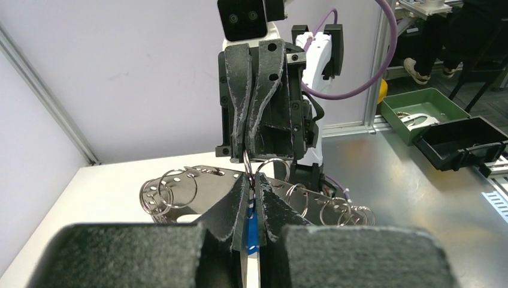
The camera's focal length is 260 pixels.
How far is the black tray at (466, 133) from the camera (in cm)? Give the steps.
Physical span ≈ 13.2 cm
Edges: (456, 120), (466, 166)
Span in pixels = √((466 − 456)² + (166 − 120)²) = 47 px
Distance = focal length × physical span / span in pixels = 260 × 13.2 / 47 = 73.0 cm
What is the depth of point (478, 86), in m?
2.074
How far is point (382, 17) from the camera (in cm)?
64.9
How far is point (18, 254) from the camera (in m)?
0.674
